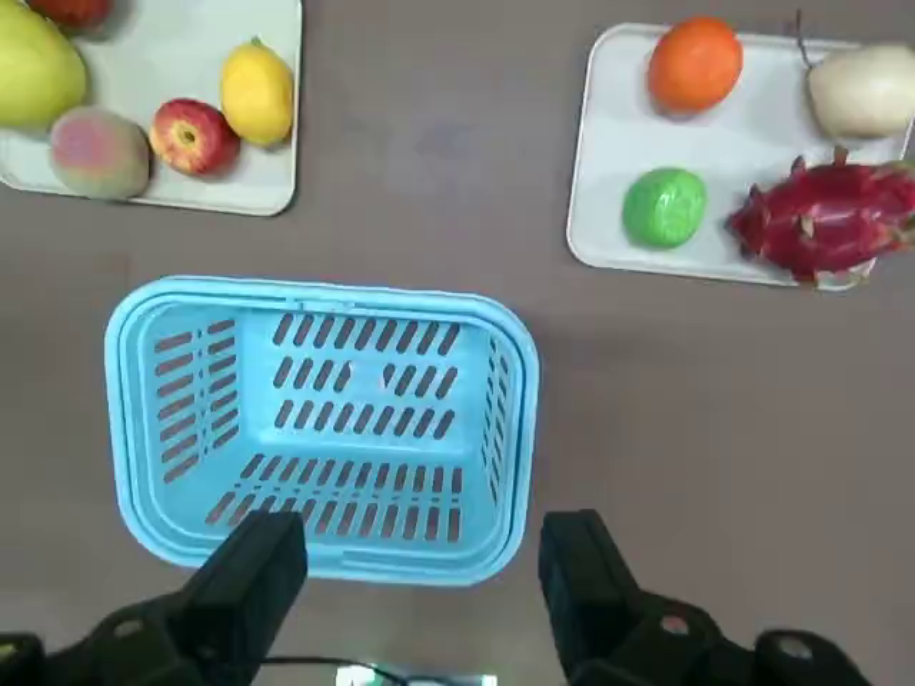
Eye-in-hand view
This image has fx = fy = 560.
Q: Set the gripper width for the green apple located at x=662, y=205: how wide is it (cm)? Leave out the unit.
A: 7.4
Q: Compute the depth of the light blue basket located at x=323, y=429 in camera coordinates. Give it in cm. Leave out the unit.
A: 60.3
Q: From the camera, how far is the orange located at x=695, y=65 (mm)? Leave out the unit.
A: 450
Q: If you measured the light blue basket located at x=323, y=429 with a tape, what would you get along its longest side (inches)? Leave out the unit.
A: 12.7
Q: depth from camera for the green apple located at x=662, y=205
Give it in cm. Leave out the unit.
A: 47.8
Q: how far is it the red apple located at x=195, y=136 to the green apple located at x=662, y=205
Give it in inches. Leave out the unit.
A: 16.4
